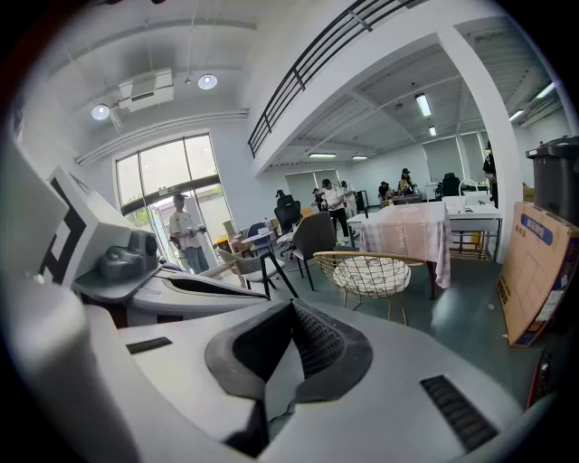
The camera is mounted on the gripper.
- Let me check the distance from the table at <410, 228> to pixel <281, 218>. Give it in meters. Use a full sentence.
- Pixel <281, 218> lies at a distance from the table at <410, 228> of about 1.83 meters.
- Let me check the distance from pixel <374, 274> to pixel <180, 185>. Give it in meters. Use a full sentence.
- Pixel <180, 185> lies at a distance from pixel <374, 274> of about 5.14 meters.
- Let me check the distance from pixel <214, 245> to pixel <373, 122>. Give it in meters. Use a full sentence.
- Pixel <373, 122> lies at a distance from pixel <214, 245> of about 5.60 meters.
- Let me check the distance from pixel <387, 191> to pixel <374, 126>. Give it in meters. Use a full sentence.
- Pixel <374, 126> lies at a distance from pixel <387, 191> of about 2.68 meters.
